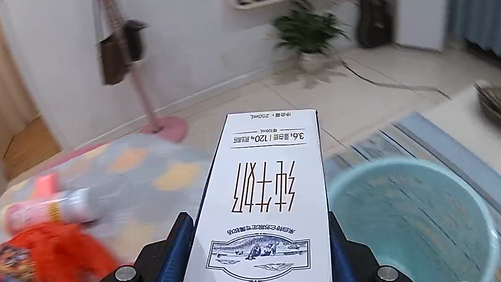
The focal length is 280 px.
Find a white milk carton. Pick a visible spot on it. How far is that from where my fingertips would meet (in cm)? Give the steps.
Where the fingertips would meet: at (261, 229), depth ≈ 12.9 cm
White milk carton: at (263, 230), depth ≈ 10.5 cm
Forward = object depth − fingertip depth = 10.5 − 12.9 = -2.4 cm
Right of the fingertips ≈ 0.1 cm
Down from the fingertips ≈ -0.7 cm
Straight-line distance = √(forward² + right² + down²) = √((-2.4)² + 0.1² + (-0.7)²) = 2.5 cm
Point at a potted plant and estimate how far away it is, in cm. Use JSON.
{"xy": [308, 35], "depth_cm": 175.4}
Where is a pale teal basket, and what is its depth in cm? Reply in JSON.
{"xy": [408, 221], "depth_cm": 45.2}
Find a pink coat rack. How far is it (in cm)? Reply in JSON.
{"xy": [113, 17], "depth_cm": 115.6}
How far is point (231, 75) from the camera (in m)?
1.947
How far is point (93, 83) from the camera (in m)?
1.507
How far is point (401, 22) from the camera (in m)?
2.060
